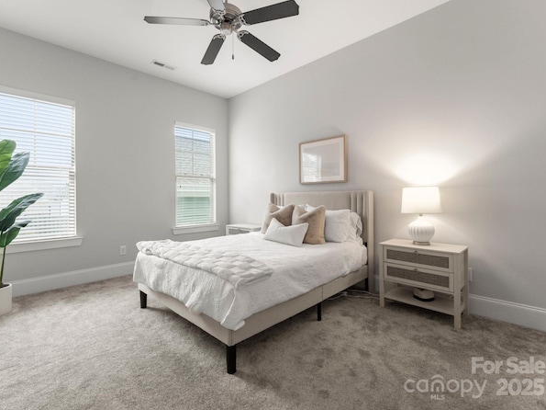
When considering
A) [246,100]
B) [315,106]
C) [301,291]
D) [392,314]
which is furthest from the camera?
[246,100]

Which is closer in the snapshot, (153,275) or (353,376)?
(353,376)

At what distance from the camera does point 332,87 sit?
3.66 metres

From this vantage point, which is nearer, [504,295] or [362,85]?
[504,295]

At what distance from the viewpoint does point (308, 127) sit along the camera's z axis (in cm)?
398

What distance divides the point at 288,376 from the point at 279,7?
2631mm

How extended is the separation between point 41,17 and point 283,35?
2.64 meters

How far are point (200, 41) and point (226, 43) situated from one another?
1.04ft

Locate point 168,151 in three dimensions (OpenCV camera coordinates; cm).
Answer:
(-176, -91, 447)

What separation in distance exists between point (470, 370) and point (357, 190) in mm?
2125

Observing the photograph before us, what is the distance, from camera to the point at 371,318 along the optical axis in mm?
2503

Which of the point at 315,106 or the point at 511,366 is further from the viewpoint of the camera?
the point at 315,106

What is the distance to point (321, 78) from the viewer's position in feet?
12.4

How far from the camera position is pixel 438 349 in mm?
1978

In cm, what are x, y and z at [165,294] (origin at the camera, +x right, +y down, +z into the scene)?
(-95, 79, 234)

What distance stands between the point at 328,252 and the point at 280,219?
2.90 feet

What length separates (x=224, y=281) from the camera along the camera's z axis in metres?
1.78

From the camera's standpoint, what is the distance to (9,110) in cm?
311

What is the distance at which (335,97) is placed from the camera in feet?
11.9

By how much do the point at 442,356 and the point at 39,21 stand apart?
5.01 meters

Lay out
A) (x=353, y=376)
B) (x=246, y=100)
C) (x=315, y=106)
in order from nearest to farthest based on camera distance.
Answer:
(x=353, y=376)
(x=315, y=106)
(x=246, y=100)

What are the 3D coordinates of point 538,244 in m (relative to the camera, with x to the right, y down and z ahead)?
(2.30, 0.35, 2.30)

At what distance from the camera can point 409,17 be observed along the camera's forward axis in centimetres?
291
